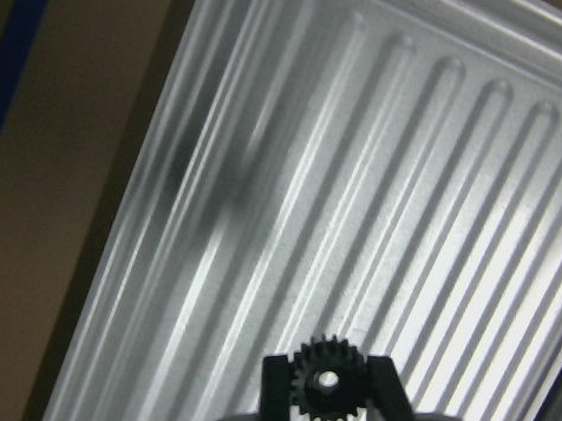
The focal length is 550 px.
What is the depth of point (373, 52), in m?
0.196
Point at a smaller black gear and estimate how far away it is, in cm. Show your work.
Pixel: (327, 364)
Edges: (293, 380), (365, 380)
Size in the image = 365 - 293 = 72 px
Actual size ~ 1.9 cm
Distance = focal length * actual size / size in the image = 550 * 1.9 / 72 = 14.5 cm
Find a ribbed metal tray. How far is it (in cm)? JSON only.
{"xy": [398, 158], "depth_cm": 20.5}
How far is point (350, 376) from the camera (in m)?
0.146
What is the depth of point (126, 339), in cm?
20.9
